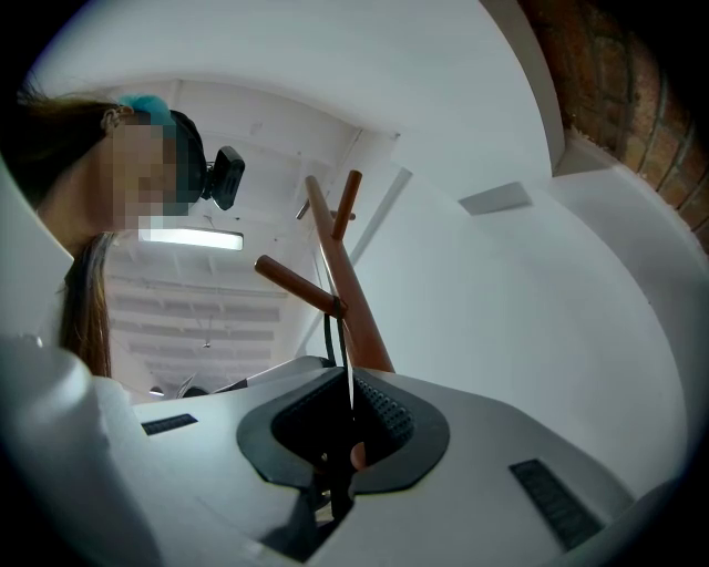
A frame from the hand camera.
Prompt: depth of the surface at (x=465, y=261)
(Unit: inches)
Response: 22.7 inches

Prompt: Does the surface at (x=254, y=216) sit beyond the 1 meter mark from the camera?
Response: yes

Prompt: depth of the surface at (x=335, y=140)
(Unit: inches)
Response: 52.1 inches

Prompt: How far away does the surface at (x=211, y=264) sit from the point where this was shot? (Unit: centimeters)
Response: 202.6 centimeters

